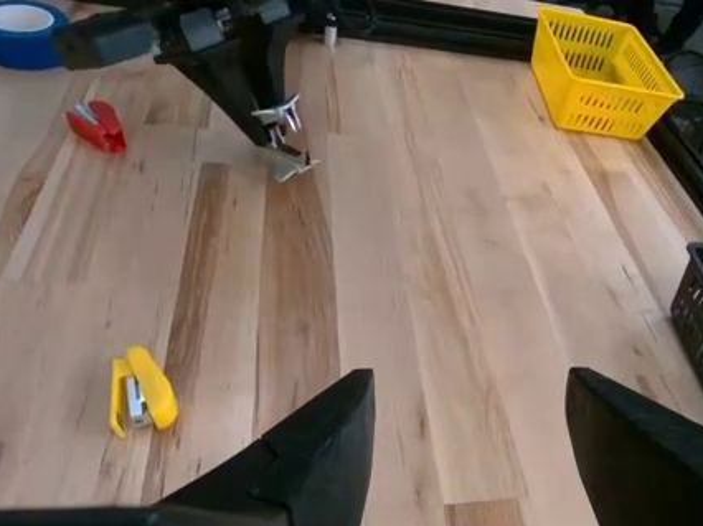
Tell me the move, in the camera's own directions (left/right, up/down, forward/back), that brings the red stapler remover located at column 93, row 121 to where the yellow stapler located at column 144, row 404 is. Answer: 94 mm to the right, 165 mm down, 112 mm back
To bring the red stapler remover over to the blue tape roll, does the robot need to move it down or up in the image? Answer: Up
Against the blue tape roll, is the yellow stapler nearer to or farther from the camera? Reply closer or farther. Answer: Closer
